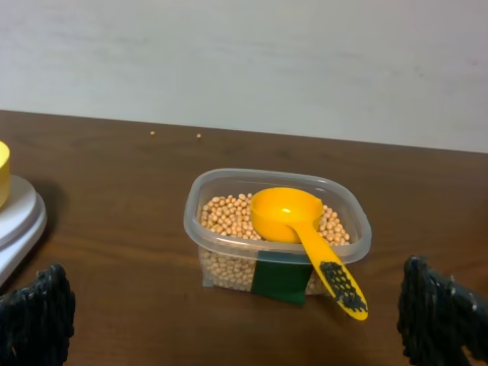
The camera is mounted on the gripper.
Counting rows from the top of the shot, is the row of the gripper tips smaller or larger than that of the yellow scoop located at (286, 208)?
larger
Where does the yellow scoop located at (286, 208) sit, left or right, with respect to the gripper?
right
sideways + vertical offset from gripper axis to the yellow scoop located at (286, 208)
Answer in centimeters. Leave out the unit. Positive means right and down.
(5.2, 8.2)
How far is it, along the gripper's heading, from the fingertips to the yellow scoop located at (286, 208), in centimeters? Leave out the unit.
20.2
